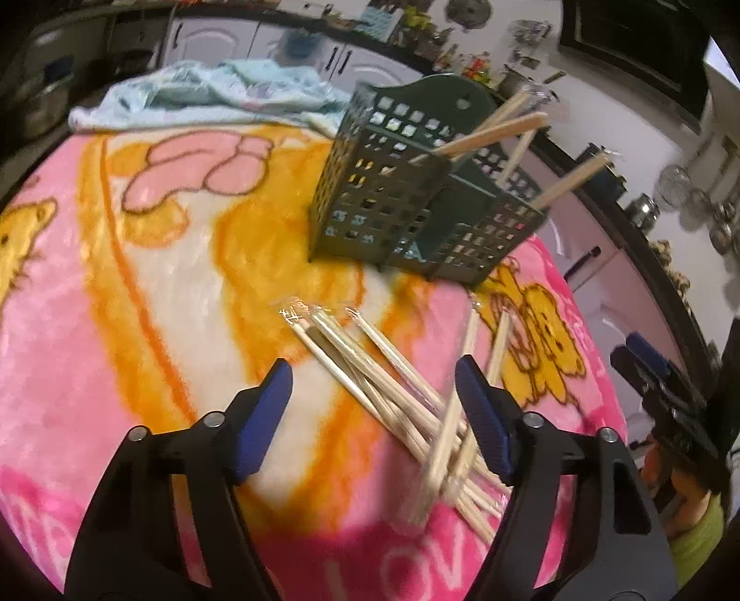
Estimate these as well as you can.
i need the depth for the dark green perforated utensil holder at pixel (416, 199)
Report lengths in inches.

about 7.2 in

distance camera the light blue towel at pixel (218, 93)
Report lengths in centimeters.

about 27.9 cm

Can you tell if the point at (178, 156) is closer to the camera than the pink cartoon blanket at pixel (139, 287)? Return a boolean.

false

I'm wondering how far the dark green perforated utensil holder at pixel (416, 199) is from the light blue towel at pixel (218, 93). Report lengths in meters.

about 0.337 m

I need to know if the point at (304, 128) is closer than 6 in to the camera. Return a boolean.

false

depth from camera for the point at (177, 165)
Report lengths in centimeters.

about 20.6 cm

